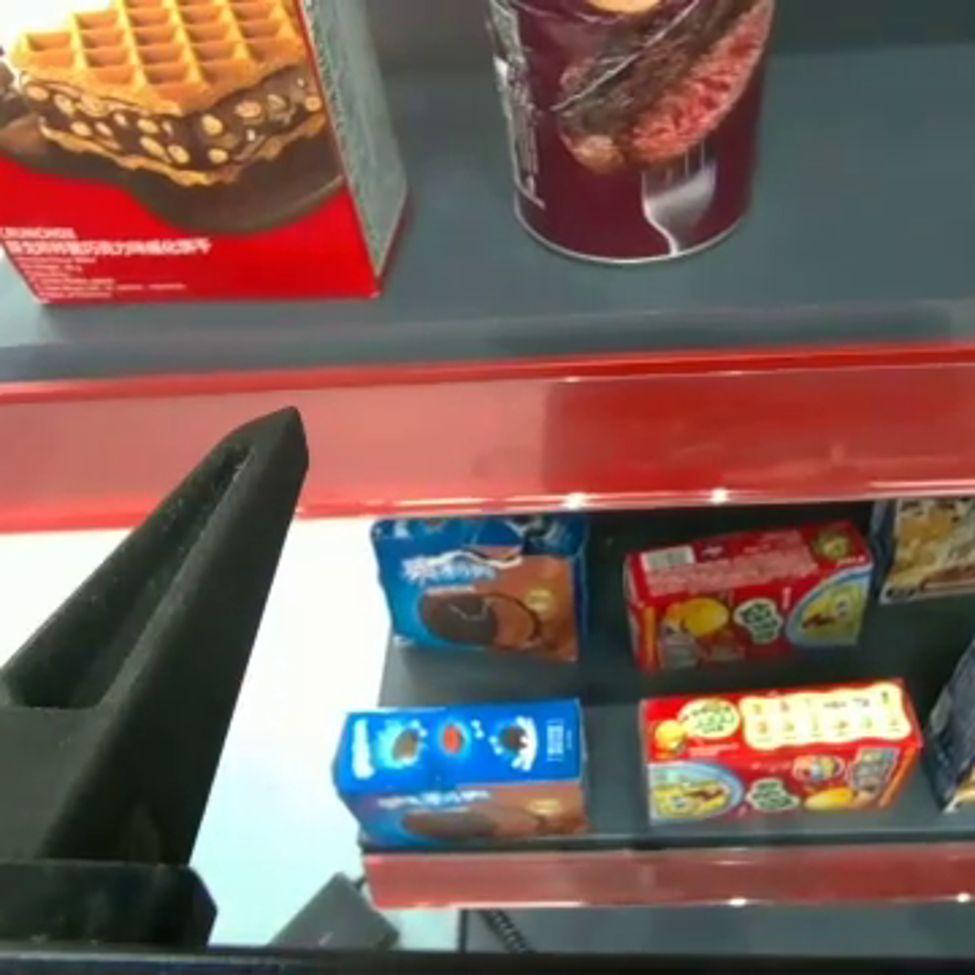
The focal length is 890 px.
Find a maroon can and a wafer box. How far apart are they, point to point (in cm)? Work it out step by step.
Maroon can: pixel (629, 123), depth: about 21.0 cm
Wafer box: pixel (161, 136), depth: about 20.2 cm
Gap across the image: about 10.9 cm
Depth gap = 21.0 - 20.2 = 0.8 cm
Straight-line distance = sqrt(gap across the image^2 + depth gap^2) = sqrt(10.9^2 + 0.8^2) = 10.9 cm
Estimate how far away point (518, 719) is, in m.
0.507
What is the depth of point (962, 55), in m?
0.292
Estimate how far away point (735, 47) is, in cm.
20.2
